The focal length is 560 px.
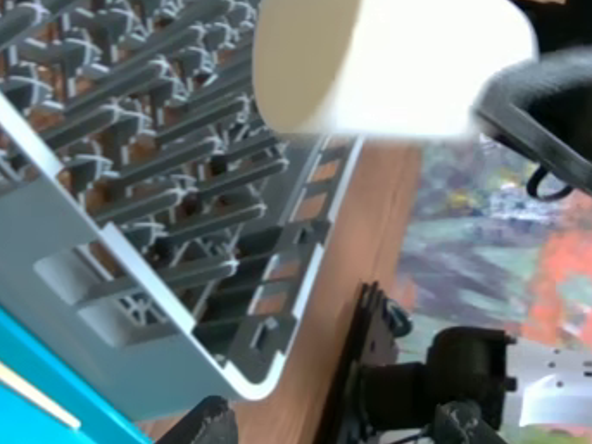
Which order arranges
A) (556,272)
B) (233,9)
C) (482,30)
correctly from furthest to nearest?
(556,272), (233,9), (482,30)

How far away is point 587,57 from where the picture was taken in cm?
19.6

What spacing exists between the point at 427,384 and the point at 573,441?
3.586ft

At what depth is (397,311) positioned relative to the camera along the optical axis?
2.190 feet

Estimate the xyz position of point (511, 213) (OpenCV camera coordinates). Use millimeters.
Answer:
(412, -16, 1041)

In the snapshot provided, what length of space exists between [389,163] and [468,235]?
0.34 m

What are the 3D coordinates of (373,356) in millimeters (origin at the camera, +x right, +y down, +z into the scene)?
(83, 142, 589)

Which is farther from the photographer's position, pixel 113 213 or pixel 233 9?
pixel 233 9

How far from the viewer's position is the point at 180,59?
45.5 centimetres

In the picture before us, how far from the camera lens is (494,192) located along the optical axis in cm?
103.3

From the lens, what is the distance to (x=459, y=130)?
20.0 cm

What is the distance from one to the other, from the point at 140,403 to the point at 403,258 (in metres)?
0.91

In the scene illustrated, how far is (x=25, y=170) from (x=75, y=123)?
0.05m

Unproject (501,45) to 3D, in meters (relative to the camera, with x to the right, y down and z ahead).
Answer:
(0.071, -0.061, 0.188)

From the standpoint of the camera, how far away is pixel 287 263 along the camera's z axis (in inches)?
16.09

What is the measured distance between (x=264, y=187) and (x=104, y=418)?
24.8 cm

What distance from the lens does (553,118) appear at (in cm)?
21.6

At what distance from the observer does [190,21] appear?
0.47 meters

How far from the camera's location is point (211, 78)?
0.48 meters

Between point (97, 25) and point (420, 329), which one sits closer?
point (97, 25)

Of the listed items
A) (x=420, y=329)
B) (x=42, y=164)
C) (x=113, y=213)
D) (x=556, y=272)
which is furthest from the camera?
(x=420, y=329)

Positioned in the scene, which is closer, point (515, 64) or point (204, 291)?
point (515, 64)

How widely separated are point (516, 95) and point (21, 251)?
221 mm
